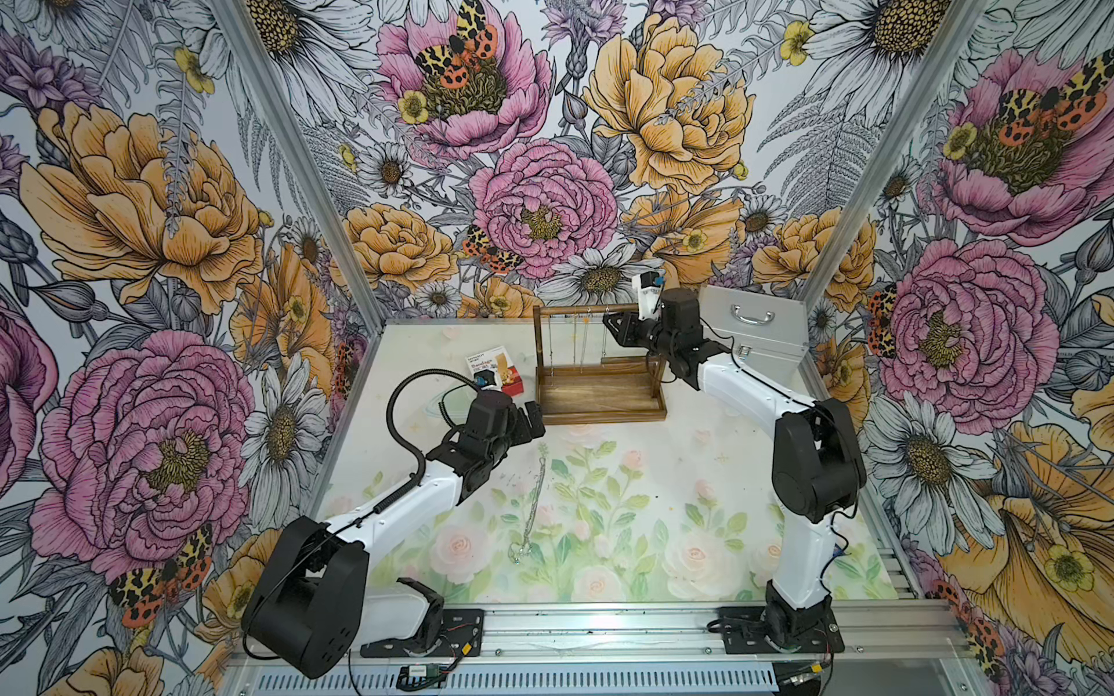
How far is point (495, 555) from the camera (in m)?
0.841
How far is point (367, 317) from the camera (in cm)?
122.8
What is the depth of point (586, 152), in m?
0.923
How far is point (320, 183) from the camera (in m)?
0.955
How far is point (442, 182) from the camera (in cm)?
97.1
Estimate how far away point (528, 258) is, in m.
1.119
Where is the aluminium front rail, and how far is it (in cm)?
(602, 649), 75.2 cm
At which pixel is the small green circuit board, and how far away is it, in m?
(410, 675), 0.731 m
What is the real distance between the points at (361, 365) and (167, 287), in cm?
60.0
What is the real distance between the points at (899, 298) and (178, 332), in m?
1.266
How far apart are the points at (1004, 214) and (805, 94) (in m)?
0.392
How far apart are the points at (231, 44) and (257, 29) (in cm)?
5.2
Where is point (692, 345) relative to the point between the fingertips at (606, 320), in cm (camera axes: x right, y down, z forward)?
12.7, 5.9, -19.4
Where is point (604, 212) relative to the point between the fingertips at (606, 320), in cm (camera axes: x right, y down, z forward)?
0.3, -26.0, 9.7
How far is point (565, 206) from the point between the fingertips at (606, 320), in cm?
29.4
